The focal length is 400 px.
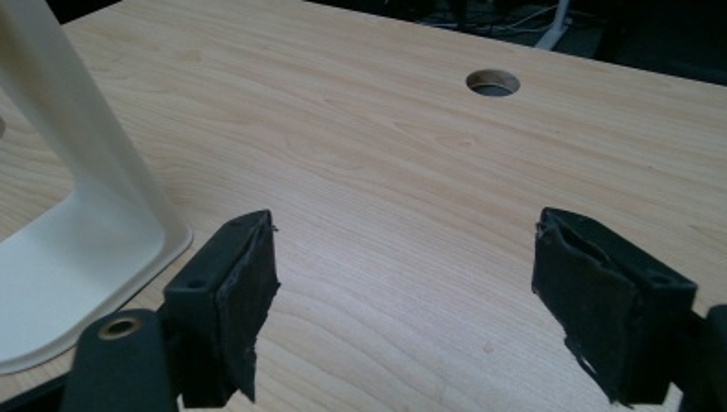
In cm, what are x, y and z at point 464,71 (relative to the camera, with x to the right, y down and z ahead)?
(10.0, -13.4, 39.5)

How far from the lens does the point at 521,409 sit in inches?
7.36

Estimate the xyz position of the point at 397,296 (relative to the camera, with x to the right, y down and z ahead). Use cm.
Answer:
(2.0, 5.2, 23.1)

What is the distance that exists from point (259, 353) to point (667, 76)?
421 millimetres

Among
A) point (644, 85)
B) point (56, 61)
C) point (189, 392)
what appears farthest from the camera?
point (644, 85)

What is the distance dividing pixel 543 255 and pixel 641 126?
304 mm

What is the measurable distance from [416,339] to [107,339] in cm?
17.4

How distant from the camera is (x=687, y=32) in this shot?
899 mm

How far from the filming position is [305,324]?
222mm

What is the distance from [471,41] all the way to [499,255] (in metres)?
0.286

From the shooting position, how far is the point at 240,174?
1.019ft

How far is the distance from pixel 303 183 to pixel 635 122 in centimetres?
27.5

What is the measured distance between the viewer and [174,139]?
1.139 feet

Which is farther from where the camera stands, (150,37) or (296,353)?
(150,37)

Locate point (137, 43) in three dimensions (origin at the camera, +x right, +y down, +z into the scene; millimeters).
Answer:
(-272, -196, 484)

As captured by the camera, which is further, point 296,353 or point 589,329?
point 296,353

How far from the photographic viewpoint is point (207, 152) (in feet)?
1.090

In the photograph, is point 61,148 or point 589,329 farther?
point 61,148

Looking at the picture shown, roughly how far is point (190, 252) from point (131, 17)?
0.447 meters

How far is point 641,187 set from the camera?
0.907 feet

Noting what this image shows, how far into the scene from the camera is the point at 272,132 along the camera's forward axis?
1.132 feet

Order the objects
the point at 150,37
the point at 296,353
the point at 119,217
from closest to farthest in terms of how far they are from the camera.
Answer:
the point at 296,353, the point at 119,217, the point at 150,37

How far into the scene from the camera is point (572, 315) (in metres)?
0.082
